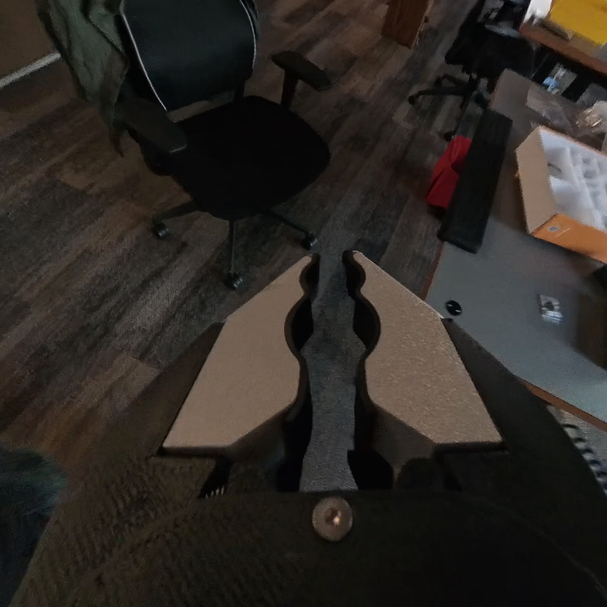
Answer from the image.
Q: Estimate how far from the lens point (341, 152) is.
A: The depth is 185.4 centimeters.
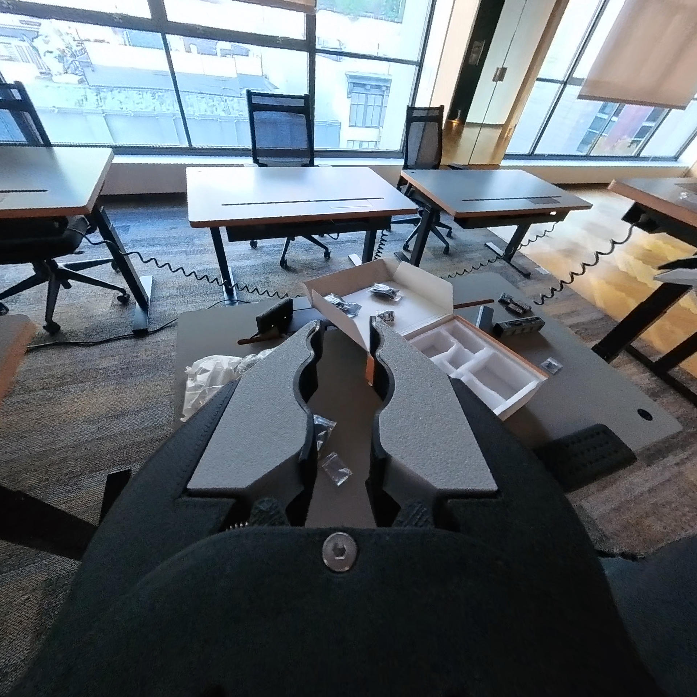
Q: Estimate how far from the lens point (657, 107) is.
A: The depth is 446.5 centimeters.
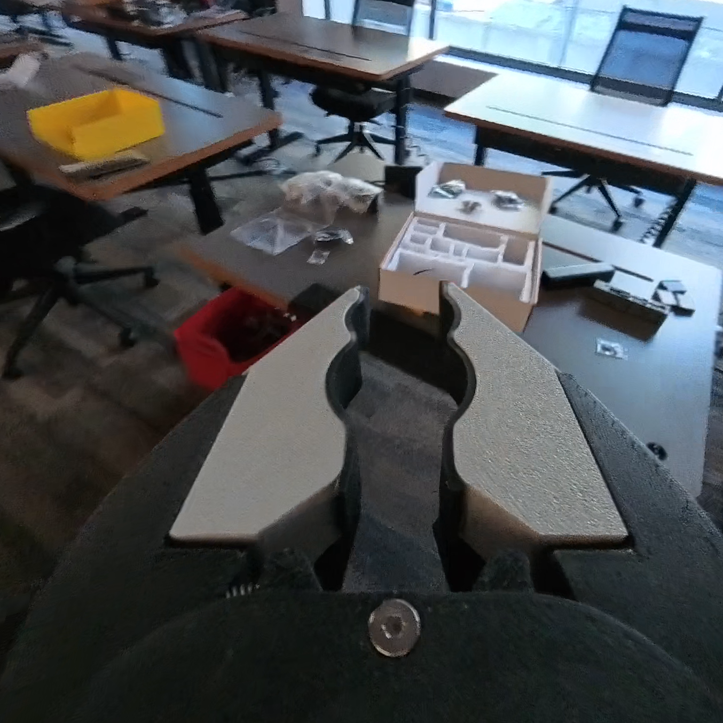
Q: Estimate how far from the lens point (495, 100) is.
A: The depth is 195.8 centimeters.
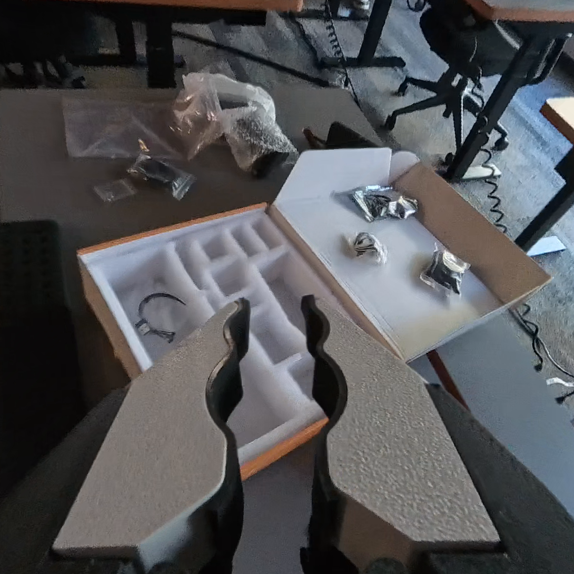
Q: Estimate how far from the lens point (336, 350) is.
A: The depth is 10.6 centimeters.
